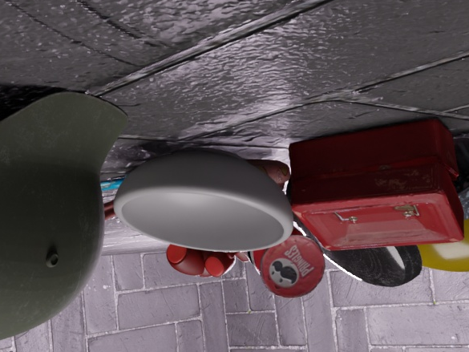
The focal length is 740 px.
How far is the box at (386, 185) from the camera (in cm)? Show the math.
Opposite edges: (287, 191), (457, 191)
True span ≈ 17.5 cm
Apparent span = 457 - 287 = 170 px
Depth = focal length × true span / apparent span = 740 × 17.5 / 170 = 76.2 cm
